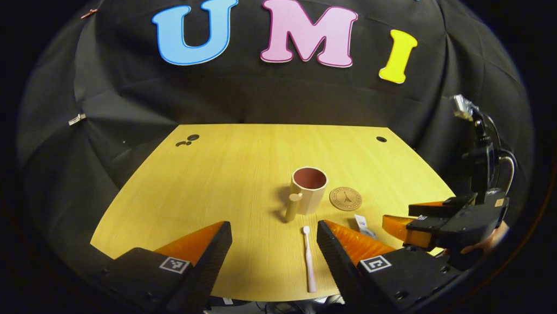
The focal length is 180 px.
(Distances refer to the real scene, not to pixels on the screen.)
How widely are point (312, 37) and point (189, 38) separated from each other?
1.433 ft

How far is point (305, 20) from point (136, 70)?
26.69 inches

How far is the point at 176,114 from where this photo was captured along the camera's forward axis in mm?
646

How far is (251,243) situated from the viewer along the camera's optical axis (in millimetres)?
308

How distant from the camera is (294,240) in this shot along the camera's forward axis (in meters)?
0.320

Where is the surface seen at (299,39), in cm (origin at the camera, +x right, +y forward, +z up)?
(7.8, 47.0, 46.1)

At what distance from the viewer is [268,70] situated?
1.850 ft

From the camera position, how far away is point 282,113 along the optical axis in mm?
720

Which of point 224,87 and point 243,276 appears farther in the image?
point 224,87

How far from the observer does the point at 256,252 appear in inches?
11.43

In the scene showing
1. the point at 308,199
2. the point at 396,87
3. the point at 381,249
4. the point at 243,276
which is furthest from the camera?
the point at 396,87

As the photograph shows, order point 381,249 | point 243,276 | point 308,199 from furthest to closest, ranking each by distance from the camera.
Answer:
point 308,199, point 243,276, point 381,249

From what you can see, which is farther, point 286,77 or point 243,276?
point 286,77

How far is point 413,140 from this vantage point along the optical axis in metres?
0.815

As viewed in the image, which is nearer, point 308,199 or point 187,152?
point 308,199

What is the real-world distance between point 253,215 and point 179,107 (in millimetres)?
589

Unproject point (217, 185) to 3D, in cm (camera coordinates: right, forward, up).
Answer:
(-16.1, 43.9, -8.7)

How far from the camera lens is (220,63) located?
515 mm

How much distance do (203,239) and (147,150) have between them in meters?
0.744

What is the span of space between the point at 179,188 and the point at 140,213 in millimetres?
143

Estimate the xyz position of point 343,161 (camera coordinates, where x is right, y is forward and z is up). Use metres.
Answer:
(0.220, 0.554, -0.021)

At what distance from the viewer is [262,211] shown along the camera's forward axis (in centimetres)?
38.0

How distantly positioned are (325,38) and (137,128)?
2.784 feet
